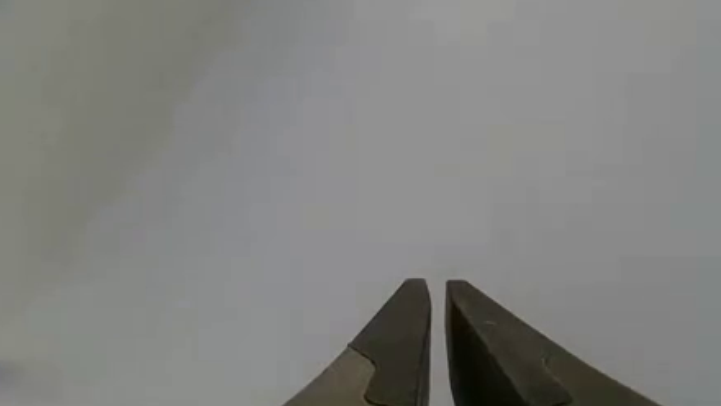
The surface at (241, 374) sits 7.2 in from the camera.
Judging by eye, the surface at (553, 254) is 7.0 in from the camera.
The distance from the camera to the surface at (582, 148) is 7.6 in.
The surface at (623, 249) is at a depth of 6.8 in.
In this image, the depth of the surface at (86, 22) is roughly 11.7 in.
The surface at (444, 84) and the surface at (86, 22) are 8.1 in apart.
